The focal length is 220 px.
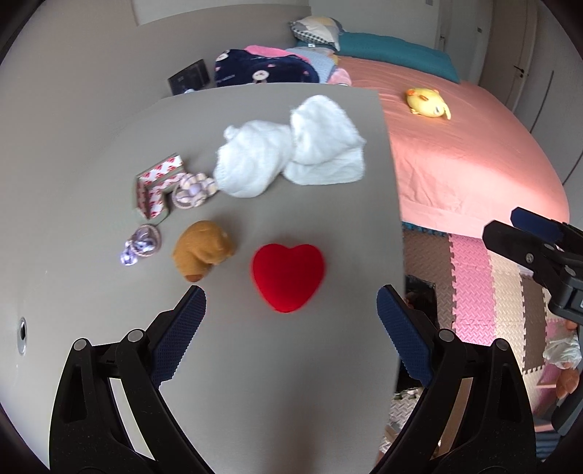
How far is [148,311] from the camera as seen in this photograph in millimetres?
145

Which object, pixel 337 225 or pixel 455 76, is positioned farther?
pixel 455 76

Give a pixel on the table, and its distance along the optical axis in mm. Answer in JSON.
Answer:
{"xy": [109, 200], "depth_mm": 222}

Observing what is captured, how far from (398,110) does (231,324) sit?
3.374 ft

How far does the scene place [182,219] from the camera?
19.2 centimetres

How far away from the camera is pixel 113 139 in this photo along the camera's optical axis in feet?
1.05

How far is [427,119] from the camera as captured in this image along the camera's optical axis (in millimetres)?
770

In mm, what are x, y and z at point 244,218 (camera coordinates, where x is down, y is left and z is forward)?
(-12, 40, 188)

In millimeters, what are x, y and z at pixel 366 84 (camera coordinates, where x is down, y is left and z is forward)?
(-800, -400, 974)

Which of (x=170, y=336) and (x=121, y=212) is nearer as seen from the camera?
(x=170, y=336)

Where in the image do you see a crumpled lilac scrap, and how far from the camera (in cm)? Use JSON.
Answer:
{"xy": [140, 246], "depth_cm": 16.2}

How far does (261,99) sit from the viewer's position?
0.32m

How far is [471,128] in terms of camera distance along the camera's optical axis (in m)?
0.75

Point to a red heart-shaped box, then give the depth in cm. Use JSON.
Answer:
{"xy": [288, 276], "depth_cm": 13.8}

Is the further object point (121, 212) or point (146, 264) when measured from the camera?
point (121, 212)

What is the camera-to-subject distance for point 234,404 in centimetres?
10.9

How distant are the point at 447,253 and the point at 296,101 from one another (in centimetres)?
102.5

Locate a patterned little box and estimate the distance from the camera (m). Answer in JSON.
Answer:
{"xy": [159, 186], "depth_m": 0.203}

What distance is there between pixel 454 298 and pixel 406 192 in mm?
537

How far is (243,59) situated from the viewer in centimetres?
49.3

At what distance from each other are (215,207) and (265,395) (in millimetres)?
160

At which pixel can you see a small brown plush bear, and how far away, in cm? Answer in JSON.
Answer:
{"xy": [202, 250], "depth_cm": 14.3}
